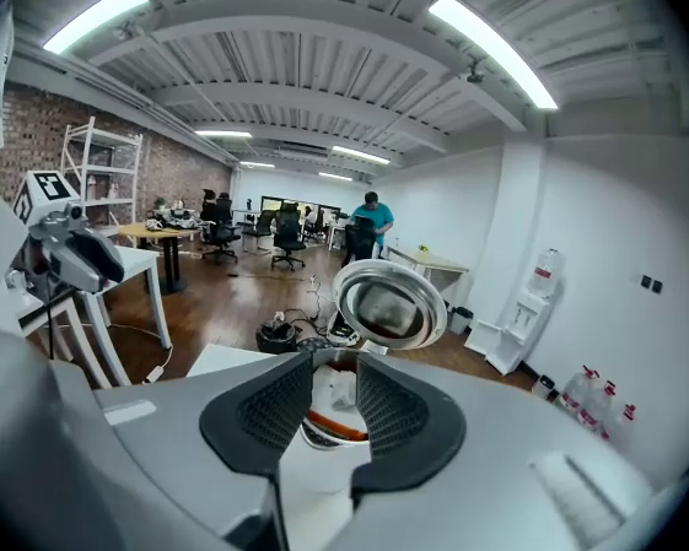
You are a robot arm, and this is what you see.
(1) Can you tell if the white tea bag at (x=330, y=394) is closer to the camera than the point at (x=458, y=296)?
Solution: yes
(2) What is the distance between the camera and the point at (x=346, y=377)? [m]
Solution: 0.226 m
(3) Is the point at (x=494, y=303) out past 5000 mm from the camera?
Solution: no
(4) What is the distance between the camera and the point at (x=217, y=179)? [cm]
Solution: 526.9 cm
